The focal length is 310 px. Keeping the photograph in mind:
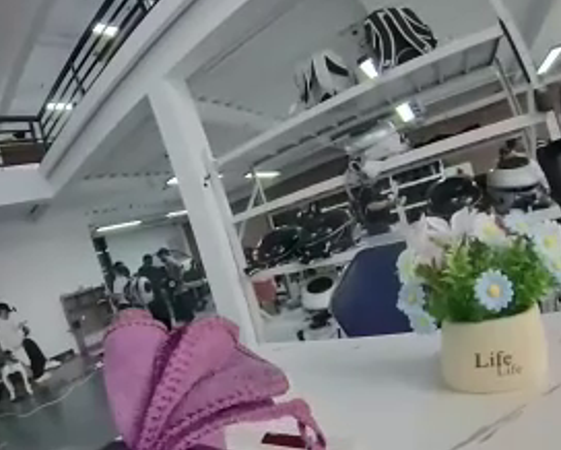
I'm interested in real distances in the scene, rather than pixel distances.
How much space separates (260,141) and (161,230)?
3.723 metres

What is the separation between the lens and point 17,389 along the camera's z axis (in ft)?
7.717

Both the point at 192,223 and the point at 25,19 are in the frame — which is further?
the point at 25,19

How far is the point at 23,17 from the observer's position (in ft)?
10.175

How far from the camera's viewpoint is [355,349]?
0.527 metres

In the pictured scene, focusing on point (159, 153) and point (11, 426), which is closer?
point (11, 426)

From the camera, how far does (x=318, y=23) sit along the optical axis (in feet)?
8.995

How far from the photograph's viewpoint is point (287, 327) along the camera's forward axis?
7.291 ft

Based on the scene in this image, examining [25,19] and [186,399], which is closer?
[186,399]

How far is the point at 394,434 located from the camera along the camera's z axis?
0.929 feet

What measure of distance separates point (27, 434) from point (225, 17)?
11.500 ft

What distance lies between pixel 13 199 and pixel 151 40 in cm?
260.2

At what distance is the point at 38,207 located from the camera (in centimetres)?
360.3

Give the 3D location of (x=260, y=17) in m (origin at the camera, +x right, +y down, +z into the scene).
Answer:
(-0.041, -1.393, 2.036)

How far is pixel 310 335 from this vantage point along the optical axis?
2.057 metres

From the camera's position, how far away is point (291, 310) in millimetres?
2491

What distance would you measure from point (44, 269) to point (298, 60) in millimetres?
4264

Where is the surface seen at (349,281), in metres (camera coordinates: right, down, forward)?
(0.256, 0.200, 1.184)

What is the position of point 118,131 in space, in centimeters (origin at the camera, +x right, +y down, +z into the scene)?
(-145.9, -96.1, 269.3)

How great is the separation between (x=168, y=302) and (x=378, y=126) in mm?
3291

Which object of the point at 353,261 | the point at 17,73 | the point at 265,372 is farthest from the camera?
the point at 17,73

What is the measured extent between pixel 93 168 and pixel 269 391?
394.6cm

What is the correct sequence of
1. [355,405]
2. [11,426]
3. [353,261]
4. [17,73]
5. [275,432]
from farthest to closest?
[17,73], [11,426], [353,261], [355,405], [275,432]
